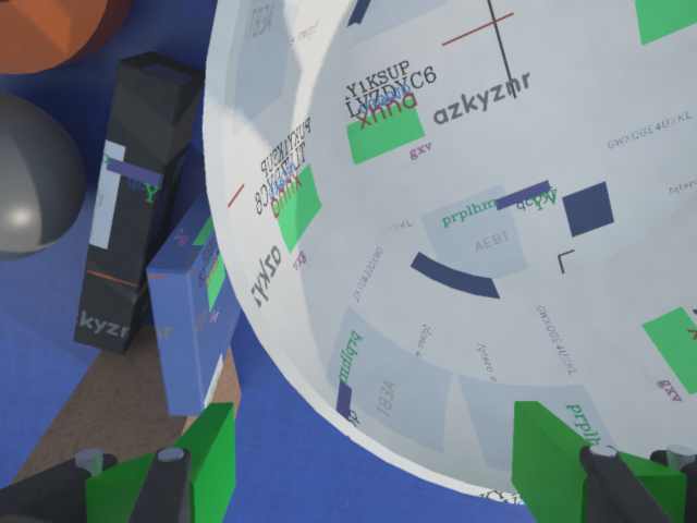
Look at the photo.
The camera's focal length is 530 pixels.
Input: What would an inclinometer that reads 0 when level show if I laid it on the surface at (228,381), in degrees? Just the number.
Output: 90
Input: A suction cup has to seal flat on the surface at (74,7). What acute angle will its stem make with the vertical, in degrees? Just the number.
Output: 0
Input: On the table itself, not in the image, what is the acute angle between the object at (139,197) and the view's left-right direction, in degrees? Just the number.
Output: 70
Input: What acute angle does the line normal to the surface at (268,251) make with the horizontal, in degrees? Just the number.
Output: 10
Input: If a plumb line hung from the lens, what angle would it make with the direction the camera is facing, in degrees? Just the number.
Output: 27
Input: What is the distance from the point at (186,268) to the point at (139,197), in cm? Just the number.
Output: 4
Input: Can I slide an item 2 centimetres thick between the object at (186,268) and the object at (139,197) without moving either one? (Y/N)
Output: N
